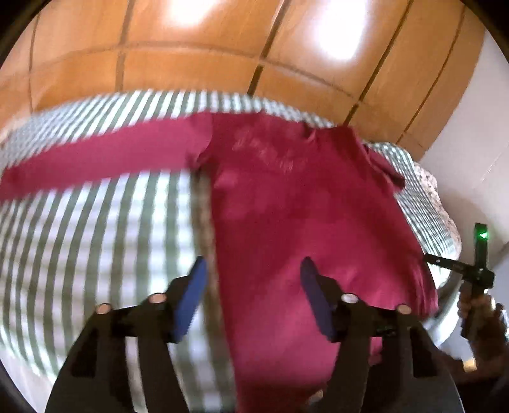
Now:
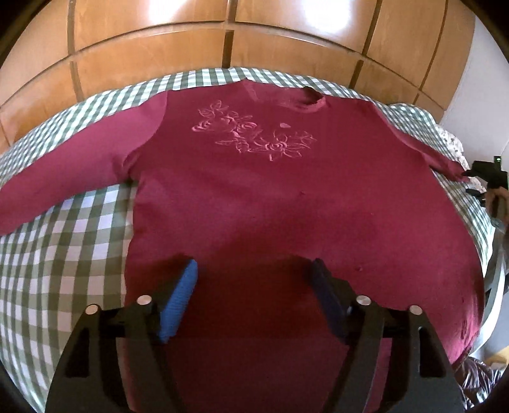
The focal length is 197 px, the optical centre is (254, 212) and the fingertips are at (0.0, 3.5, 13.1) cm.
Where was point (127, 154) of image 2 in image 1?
[198, 154]
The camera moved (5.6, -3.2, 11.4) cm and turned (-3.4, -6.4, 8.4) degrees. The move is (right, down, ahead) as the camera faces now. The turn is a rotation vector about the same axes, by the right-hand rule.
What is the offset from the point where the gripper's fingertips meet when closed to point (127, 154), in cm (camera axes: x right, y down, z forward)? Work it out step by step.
In image 1: (198, 154)
Lens distortion: too large to triangulate
Depth by eye ~ 14.9 cm
Right of the camera ~ -11.8 cm
Down from the camera ~ -5.4 cm
Offset = (right, down, depth) - fingertips = (-11.8, -5.4, 14.9) - (0.0, 3.5, 13.1) = (-11.8, -8.9, 1.8) cm
Between the fingers? no
